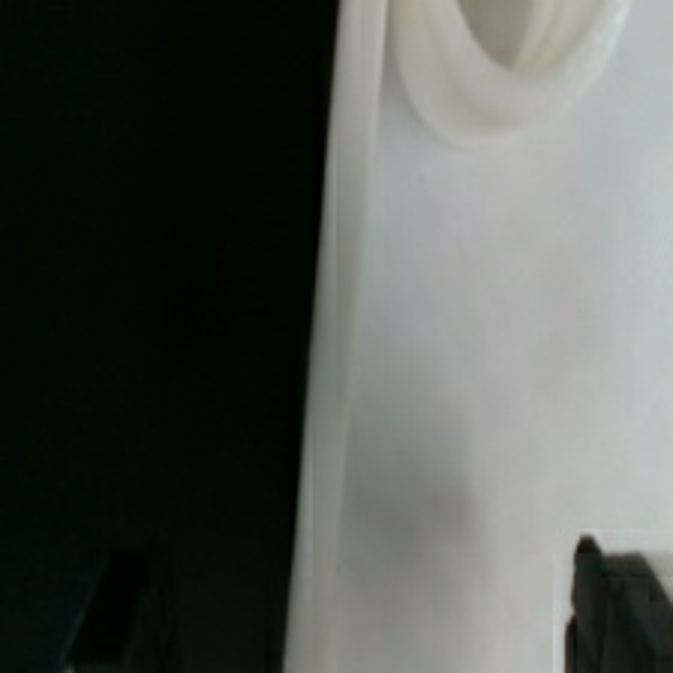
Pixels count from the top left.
* **the spot at (55, 328) observed depth:** 10.0 centimeters
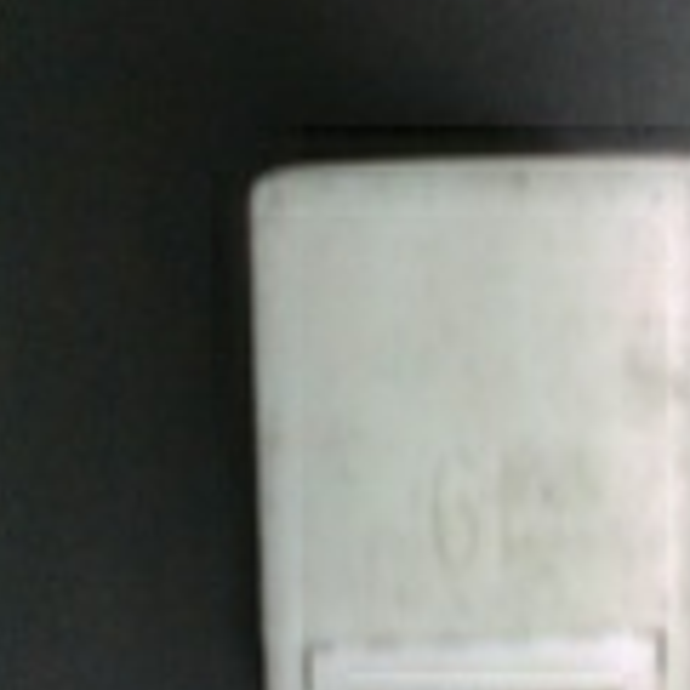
* **the spot at (573, 635) observed depth:** 6.1 centimeters
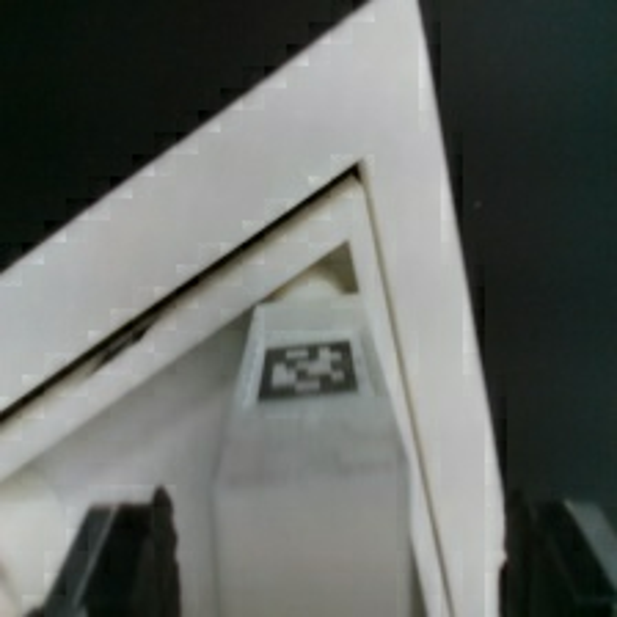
* **the spot at (20, 210) observed depth:** 14.6 centimeters
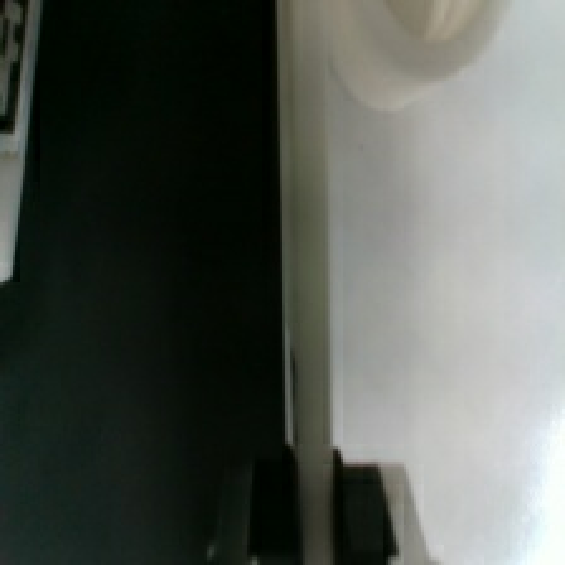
* **the spot at (117, 119) observed depth:** 11.4 centimeters
